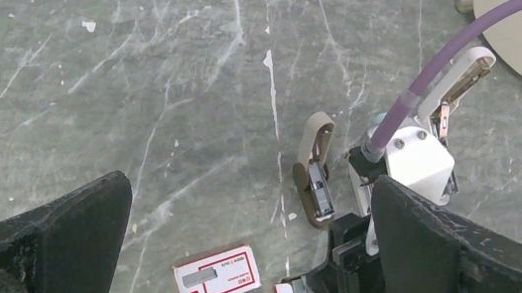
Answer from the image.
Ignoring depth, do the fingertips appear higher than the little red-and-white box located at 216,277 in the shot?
yep

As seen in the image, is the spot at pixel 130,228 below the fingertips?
yep

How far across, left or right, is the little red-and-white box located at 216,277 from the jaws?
left by 3.5cm

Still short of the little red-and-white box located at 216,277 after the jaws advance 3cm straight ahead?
yep

